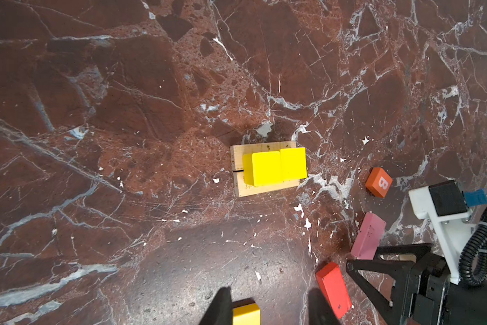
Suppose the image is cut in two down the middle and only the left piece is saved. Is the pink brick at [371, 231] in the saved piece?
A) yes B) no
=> B)
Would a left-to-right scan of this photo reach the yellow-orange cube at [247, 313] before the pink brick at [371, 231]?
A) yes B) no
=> A)
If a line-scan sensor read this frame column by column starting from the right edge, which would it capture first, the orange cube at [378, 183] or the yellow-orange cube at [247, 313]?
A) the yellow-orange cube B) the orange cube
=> B)
